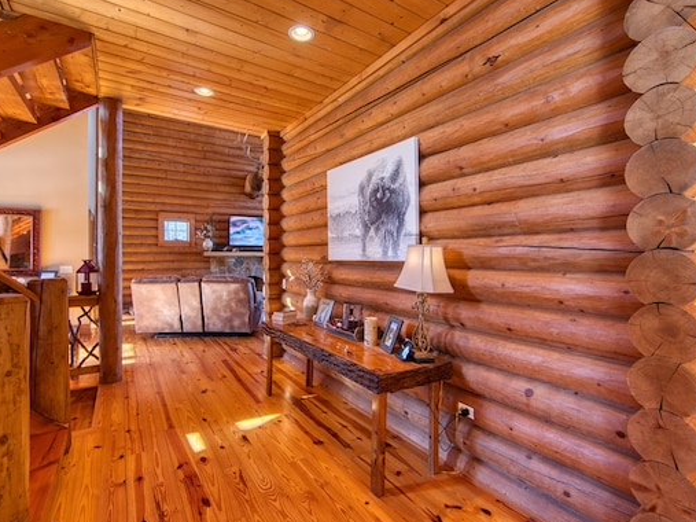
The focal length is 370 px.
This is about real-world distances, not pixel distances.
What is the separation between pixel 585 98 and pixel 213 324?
17.5 feet

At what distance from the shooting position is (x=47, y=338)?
2.24 m

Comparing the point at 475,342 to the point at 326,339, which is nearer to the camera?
the point at 475,342

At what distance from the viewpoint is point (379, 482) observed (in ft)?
6.72

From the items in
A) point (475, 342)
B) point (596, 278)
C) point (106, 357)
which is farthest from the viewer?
point (106, 357)

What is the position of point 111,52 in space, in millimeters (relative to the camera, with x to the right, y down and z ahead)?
(-1850, -1626, 2738)

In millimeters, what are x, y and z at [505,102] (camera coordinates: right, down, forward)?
(859, -870, 2022)

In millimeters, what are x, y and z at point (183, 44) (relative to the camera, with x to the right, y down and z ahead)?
(-1232, -1612, 2634)

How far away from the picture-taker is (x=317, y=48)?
277 cm

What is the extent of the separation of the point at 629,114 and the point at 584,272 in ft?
2.26

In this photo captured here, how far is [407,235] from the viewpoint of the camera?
2.65 metres

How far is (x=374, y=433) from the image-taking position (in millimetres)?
2094

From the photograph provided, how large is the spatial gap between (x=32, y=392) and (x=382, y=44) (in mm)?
3371

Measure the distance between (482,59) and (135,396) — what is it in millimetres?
3833

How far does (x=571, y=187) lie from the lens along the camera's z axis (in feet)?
5.74

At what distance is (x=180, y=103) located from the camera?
3.72 m

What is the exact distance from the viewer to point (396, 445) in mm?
2604

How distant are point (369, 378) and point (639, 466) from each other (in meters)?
1.16

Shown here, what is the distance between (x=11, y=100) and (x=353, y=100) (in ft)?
9.82

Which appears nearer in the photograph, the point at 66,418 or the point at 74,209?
the point at 66,418

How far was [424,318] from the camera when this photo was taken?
99.8 inches

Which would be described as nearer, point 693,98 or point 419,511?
point 693,98

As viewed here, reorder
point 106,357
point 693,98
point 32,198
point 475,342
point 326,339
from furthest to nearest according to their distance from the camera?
point 32,198, point 106,357, point 326,339, point 475,342, point 693,98
